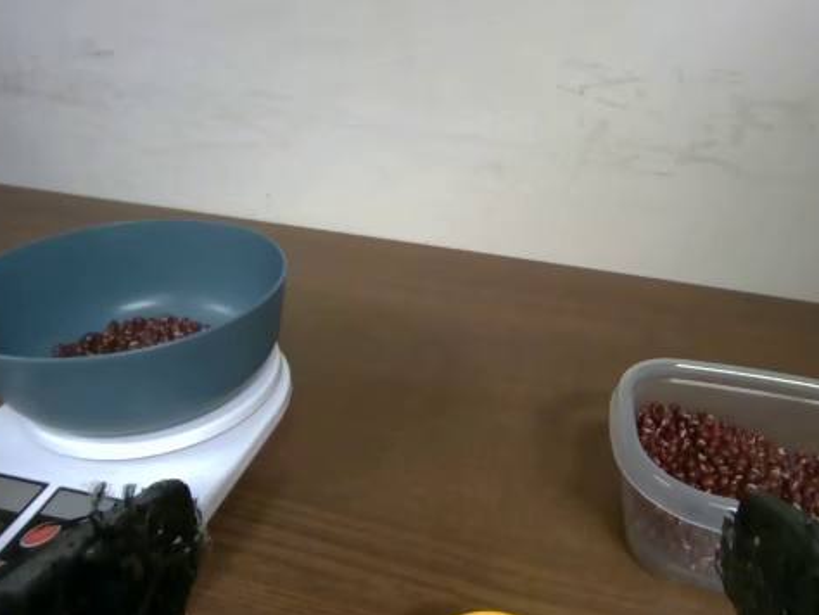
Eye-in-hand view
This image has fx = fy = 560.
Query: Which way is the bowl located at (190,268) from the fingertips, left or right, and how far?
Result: 19.4 centimetres to the left to line up with the bowl located at (190,268).
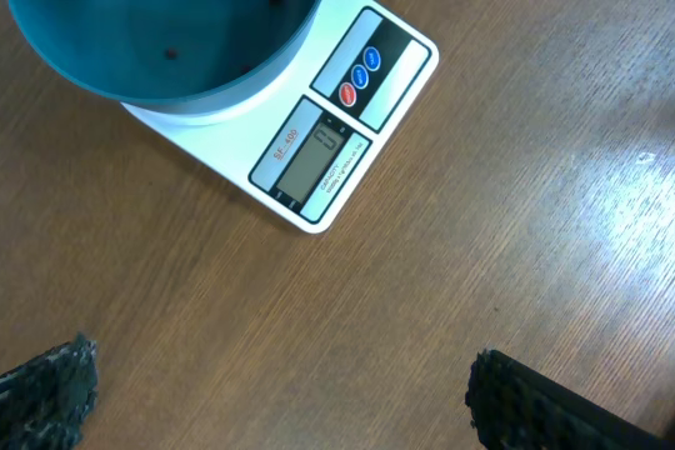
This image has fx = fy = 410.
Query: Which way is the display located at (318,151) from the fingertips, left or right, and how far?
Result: 1.9 centimetres to the right to line up with the display located at (318,151).
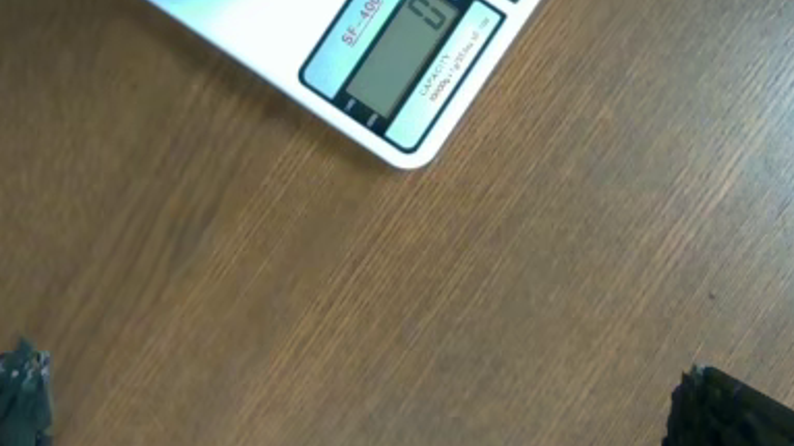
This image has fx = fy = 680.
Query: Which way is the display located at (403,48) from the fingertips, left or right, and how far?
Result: 1.3 centimetres to the right to line up with the display located at (403,48).
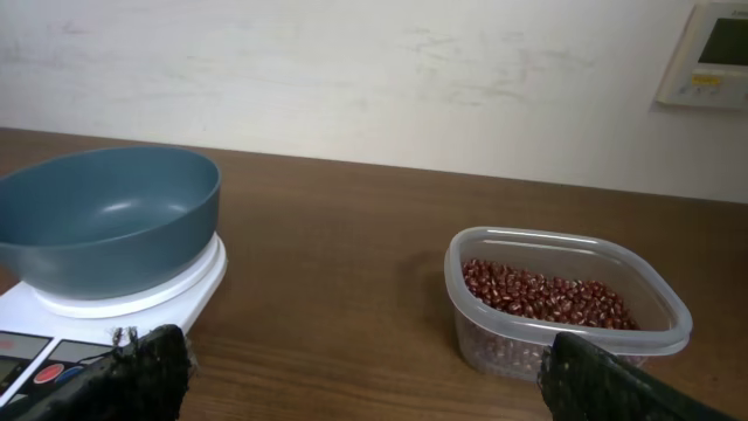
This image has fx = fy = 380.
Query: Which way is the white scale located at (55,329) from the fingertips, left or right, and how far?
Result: 23.0 centimetres to the left to line up with the white scale located at (55,329).
